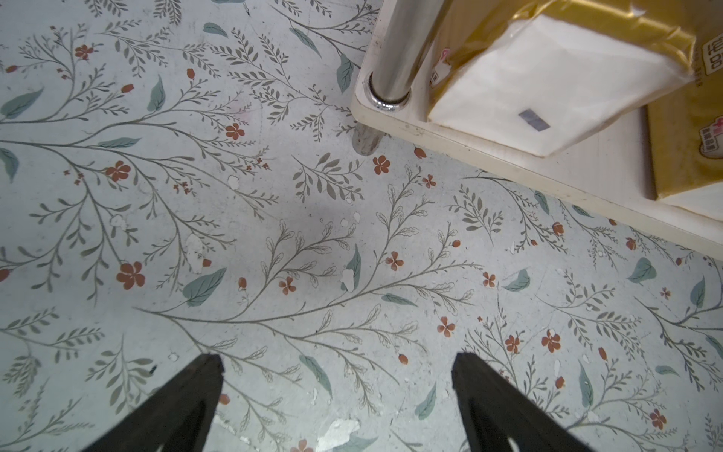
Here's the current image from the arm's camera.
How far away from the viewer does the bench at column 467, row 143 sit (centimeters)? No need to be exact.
16cm.

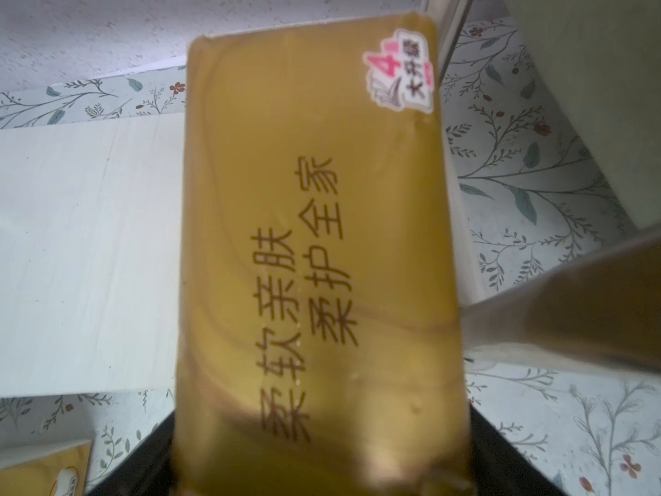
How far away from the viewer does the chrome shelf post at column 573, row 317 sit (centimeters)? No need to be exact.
8cm.

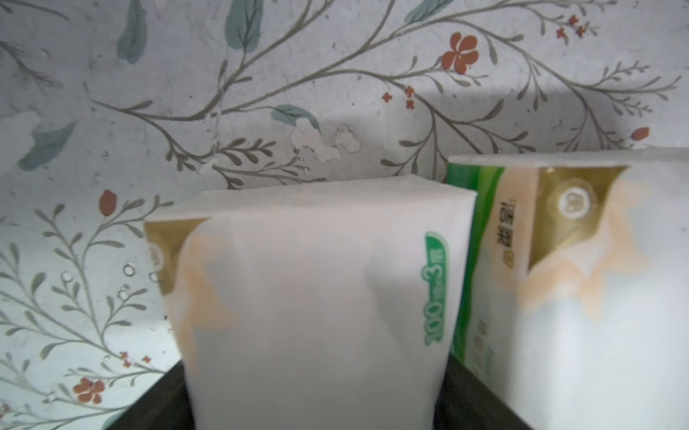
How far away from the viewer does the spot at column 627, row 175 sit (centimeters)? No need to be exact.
7cm.

